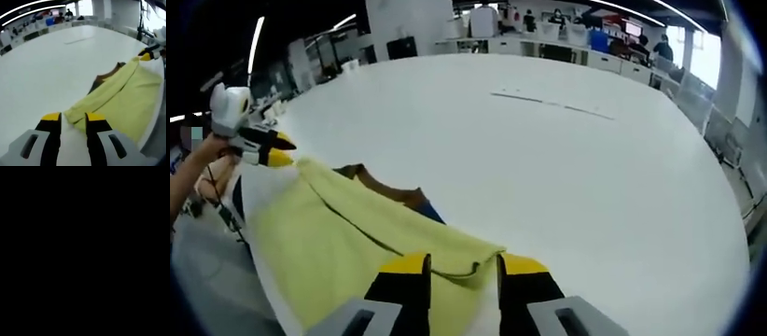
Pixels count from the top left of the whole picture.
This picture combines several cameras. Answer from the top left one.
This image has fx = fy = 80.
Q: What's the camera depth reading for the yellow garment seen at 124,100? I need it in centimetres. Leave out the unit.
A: 17.7
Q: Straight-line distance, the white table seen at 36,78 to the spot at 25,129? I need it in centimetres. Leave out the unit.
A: 17.7
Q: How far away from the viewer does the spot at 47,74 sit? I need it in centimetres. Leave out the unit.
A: 25.4
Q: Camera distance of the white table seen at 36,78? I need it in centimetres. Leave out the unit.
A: 24.1
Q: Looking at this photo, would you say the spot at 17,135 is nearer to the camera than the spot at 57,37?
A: Yes.
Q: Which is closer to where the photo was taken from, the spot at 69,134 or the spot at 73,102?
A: spot at 69,134
